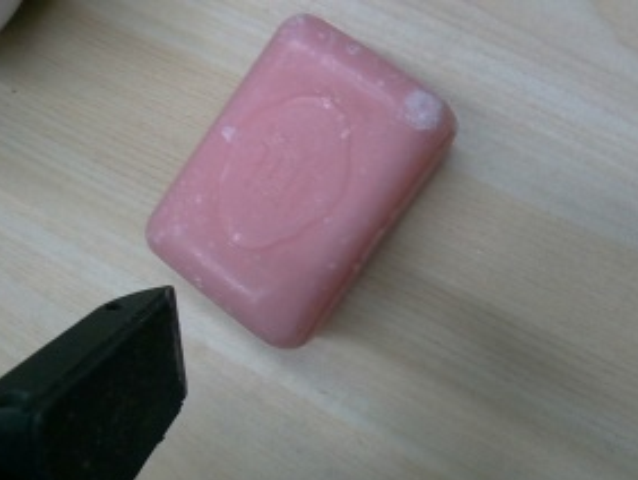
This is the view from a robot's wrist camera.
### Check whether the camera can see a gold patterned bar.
no

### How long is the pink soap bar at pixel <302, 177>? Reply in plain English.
The true length of the pink soap bar at pixel <302, 177>, not its pixel size, is 7.5 cm.

